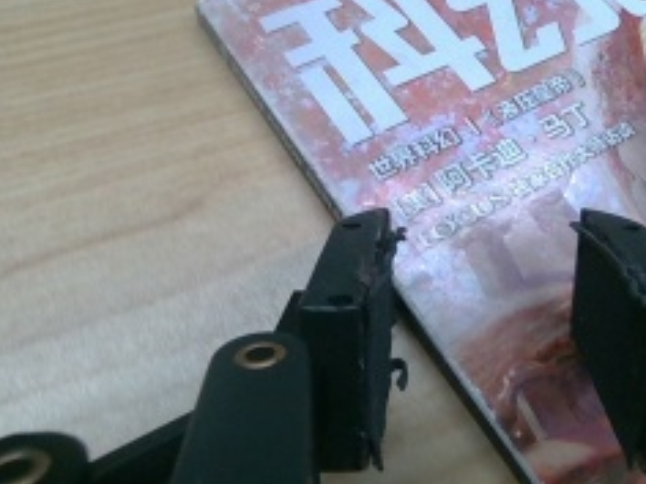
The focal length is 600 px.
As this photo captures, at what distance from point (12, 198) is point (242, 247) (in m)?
0.04

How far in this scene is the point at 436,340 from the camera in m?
0.11

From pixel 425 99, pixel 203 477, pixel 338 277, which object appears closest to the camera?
pixel 203 477

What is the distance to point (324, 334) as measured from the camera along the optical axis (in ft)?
0.24

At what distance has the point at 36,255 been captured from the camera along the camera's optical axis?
0.380 feet

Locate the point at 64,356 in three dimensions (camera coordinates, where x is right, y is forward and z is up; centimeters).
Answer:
(-4.2, 10.7, -1.9)

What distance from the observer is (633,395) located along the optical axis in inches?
2.71

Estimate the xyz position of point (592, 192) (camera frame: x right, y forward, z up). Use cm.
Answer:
(5.1, 10.6, 0.9)

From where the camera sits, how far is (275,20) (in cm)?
14.1

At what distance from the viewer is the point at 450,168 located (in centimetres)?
10.8

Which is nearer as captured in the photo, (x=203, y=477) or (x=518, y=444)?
(x=203, y=477)

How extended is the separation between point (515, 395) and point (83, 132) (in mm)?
99

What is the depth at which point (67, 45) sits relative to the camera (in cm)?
14.0

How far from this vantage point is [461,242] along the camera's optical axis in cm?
10.0

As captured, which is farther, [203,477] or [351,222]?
[351,222]

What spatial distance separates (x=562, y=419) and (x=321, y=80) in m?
0.09

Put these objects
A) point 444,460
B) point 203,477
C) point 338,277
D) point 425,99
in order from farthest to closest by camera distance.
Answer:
point 425,99
point 444,460
point 338,277
point 203,477

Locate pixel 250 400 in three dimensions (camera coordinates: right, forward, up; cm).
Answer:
(-0.7, 6.3, -1.6)

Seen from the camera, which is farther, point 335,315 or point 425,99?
point 425,99

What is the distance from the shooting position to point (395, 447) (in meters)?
0.10

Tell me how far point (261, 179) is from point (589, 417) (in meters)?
0.08

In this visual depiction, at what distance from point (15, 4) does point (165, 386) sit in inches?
3.85

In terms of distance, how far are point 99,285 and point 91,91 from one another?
0.05 metres
